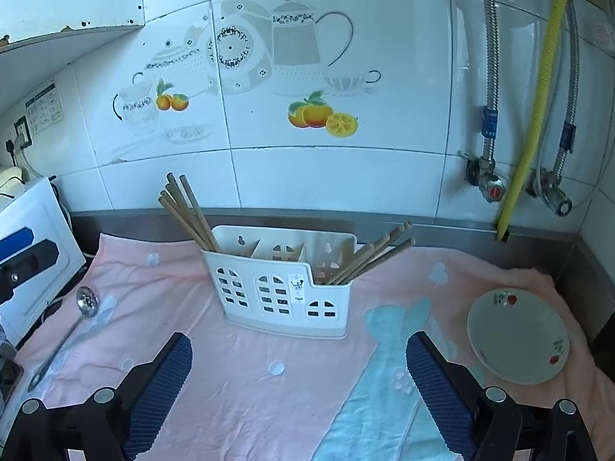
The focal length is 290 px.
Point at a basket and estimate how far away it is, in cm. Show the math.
Position in the image: (264, 270)
Edges: (210, 275), (350, 287)
Span in pixels = sqrt((350 - 210)^2 + (287 - 275)^2) = 141 px
True span: about 18.5 cm
Depth = focal length * true span / span in pixels = 290 * 18.5 / 141 = 38.0 cm
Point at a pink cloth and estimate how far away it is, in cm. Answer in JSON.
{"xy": [227, 438], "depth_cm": 29.6}
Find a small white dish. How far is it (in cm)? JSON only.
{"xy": [517, 335], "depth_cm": 34.7}
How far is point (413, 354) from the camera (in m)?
0.104
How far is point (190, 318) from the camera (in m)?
0.453
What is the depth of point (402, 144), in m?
0.377
